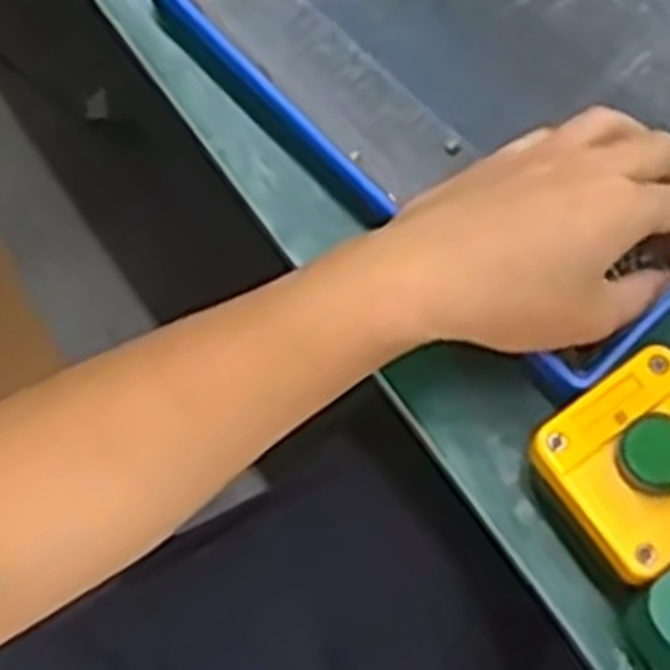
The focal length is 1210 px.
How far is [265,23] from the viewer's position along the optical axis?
0.594 m

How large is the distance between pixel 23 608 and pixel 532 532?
0.211 m

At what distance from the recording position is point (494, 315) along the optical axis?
1.534 ft

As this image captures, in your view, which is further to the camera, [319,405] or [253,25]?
[253,25]

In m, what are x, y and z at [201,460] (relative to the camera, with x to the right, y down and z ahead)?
(-0.052, 0.048, 0.493)

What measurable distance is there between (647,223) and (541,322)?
6.0 cm

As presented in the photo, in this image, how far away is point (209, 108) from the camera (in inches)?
23.50

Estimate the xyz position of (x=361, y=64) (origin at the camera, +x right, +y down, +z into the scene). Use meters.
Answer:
(0.013, -0.131, 0.578)

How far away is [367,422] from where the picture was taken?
698mm

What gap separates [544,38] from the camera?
58.0 cm

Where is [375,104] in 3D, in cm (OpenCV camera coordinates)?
(2.0, -11.1, 57.4)

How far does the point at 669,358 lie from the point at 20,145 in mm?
1198

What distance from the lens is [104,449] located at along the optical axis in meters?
0.476

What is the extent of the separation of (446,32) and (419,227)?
156mm

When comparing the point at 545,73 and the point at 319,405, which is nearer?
the point at 319,405

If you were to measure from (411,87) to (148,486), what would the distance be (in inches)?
9.07

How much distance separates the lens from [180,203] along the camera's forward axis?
1449 mm

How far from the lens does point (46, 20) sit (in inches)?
56.94

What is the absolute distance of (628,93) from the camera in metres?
0.565

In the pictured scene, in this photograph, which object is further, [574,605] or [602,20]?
[602,20]

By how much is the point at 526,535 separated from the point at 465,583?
0.440 ft
